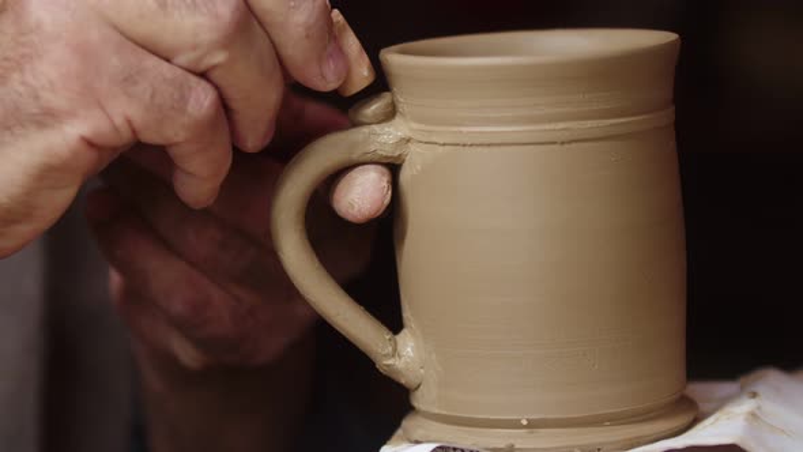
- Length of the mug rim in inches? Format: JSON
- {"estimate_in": 3.9}
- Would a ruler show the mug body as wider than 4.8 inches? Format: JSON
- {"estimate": false}
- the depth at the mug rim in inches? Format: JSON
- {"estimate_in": 25.5}
